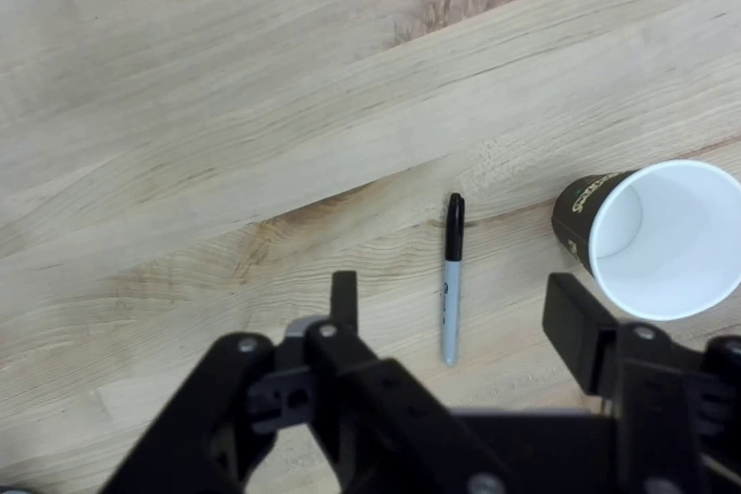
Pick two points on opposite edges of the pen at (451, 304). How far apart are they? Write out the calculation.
Real size ≈ 13.9 cm
Edges: (449, 366), (456, 193)
Size in the image = sqrt((456 - 449)^2 + (366 - 193)^2) = 173 px
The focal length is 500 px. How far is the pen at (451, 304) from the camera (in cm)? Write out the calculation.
Depth = focal length * real size / size in the image = 500 * 13.9 / 173 = 40.2 cm
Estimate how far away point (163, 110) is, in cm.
37.5
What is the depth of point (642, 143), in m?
0.367
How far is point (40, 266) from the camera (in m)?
0.405
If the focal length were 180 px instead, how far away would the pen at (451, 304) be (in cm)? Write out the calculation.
Depth = focal length * real size / size in the image = 180 * 13.9 / 173 = 14.5 cm
